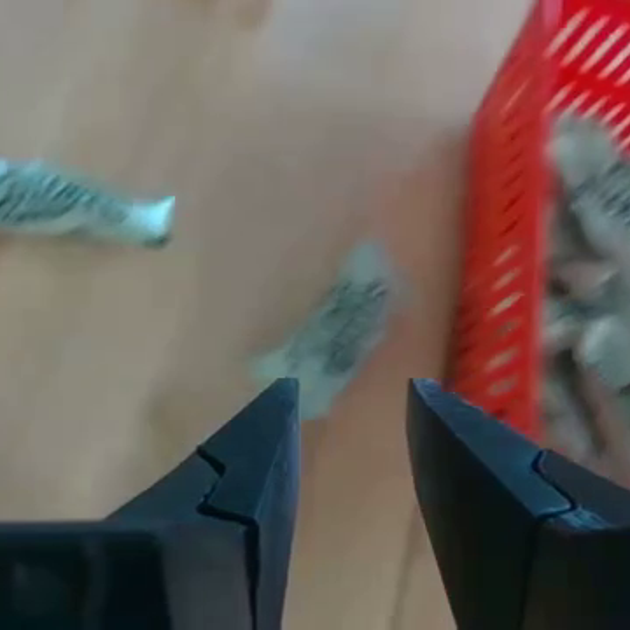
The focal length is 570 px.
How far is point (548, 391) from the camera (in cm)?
16.0
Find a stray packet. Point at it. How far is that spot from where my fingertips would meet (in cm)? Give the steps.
Where the fingertips would meet: pixel (367, 411), depth ≈ 10.9 cm
Stray packet: pixel (329, 333), depth ≈ 16.0 cm
Ahead = object depth - fingertip depth = 16.0 - 10.9 = 5.1 cm
Right of the fingertips ≈ -0.6 cm
Down from the fingertips ≈ -1.3 cm
Straight-line distance = sqrt(ahead^2 + right^2 + down^2) = sqrt(5.1^2 + (-0.6)^2 + (-1.3)^2) = 5.3 cm
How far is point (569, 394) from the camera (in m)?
0.161
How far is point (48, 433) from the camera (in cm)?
14.3
